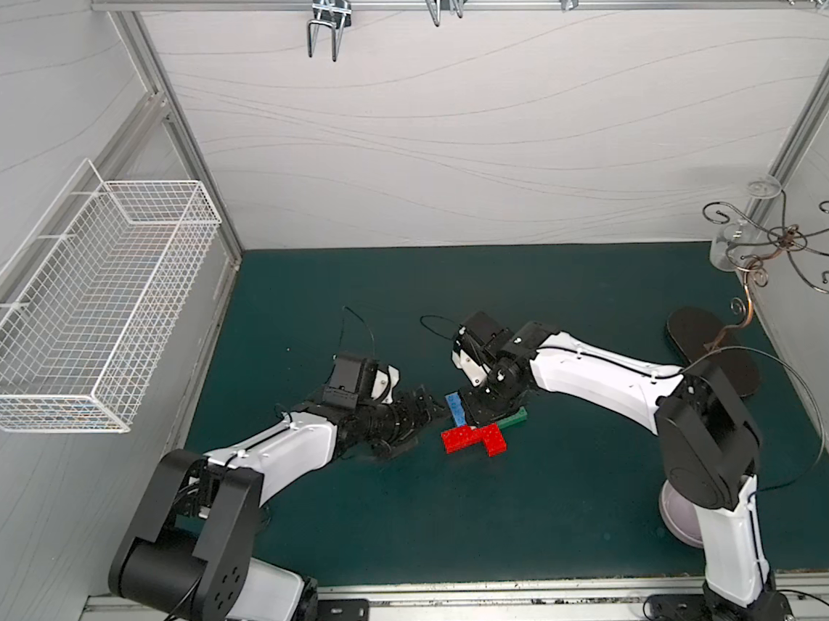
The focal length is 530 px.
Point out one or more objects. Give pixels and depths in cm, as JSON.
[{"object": "copper jewelry stand", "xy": [721, 354], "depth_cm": 104.0}, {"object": "white wire basket", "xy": [76, 325], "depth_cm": 70.3}]
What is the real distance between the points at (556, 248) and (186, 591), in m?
1.02
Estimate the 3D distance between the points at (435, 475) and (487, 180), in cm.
61.5
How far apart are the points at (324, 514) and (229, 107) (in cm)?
74.6
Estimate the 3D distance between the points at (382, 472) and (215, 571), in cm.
47.6
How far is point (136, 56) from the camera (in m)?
0.88
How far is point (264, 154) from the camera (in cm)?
105.3
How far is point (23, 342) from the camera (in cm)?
63.7
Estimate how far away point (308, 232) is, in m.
1.22
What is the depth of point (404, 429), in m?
0.80
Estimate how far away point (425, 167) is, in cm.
110.6
